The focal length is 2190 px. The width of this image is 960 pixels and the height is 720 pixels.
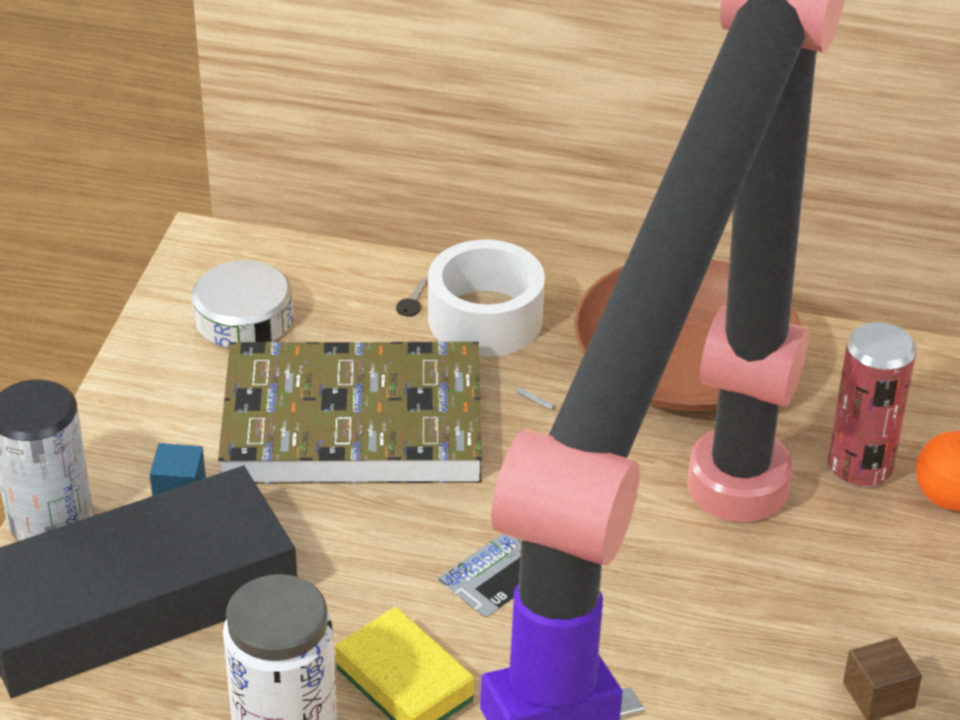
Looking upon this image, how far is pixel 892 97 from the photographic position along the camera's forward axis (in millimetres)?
1870

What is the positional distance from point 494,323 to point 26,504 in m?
0.422

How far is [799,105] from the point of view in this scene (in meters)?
1.429

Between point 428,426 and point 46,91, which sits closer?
point 428,426

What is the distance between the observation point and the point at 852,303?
202.4 cm

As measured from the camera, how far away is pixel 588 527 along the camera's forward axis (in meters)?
1.195

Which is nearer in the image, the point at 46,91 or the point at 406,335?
the point at 406,335

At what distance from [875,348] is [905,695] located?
26.9 cm

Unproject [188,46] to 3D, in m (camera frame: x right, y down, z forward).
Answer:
(-0.496, -0.534, 3.726)

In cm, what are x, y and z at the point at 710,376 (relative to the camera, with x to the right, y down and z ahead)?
(17.2, 1.2, 163.5)

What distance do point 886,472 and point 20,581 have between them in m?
0.675

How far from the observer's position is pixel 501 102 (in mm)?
1970

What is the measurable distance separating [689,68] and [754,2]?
0.542 m

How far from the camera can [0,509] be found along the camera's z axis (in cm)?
289.9

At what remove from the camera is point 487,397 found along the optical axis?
181.5 cm

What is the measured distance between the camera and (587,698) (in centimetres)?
129.2

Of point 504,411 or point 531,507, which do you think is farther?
point 504,411
